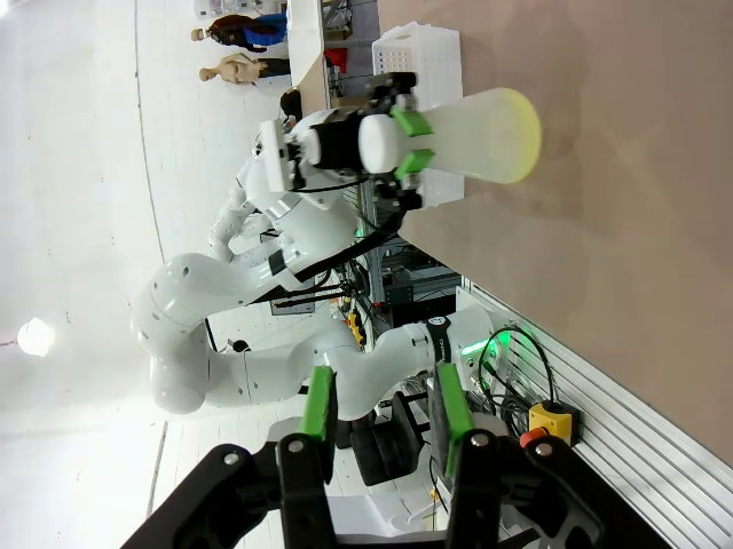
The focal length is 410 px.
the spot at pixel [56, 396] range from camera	12 ft
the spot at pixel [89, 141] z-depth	11 ft
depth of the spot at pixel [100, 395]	13 ft
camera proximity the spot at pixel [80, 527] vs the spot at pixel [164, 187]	the spot at pixel [80, 527]
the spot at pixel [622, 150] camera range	1 ft
